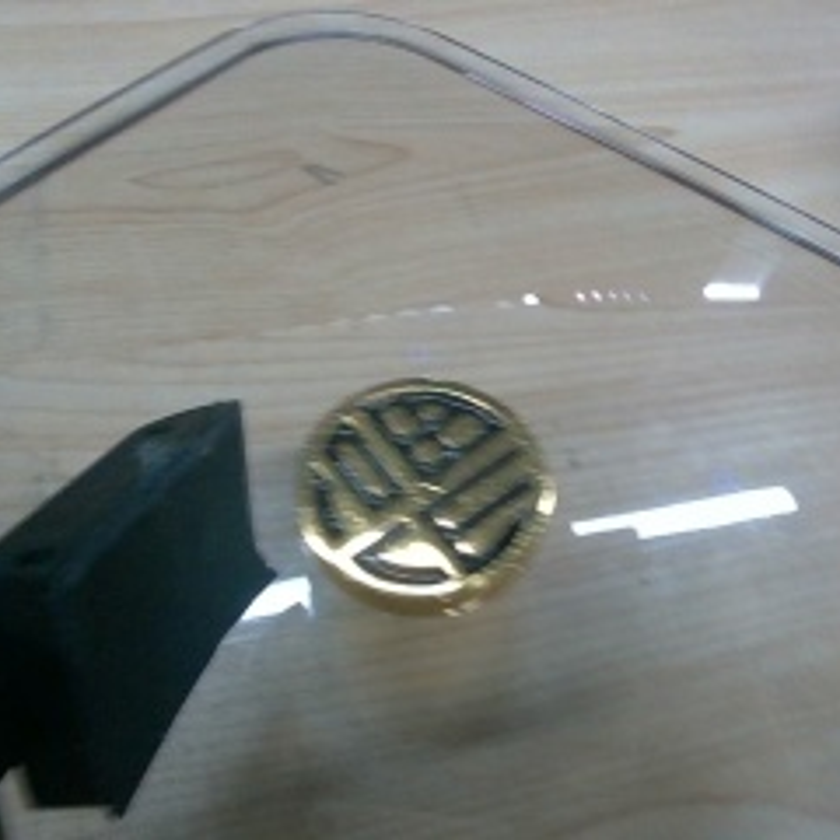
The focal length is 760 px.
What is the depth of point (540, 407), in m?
0.148
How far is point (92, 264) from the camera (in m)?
0.155
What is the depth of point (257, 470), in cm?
13.4
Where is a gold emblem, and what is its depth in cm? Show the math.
Position in the image: (428, 491)
Edge pixels: (319, 423), (523, 559)
Apparent size = √((523 − 319)² + (559 − 423)²) = 245 px
Physical size ≈ 3.2 cm
Distance = focal length × physical size / apparent size = 760 × 3.2 / 245 = 9.9 cm
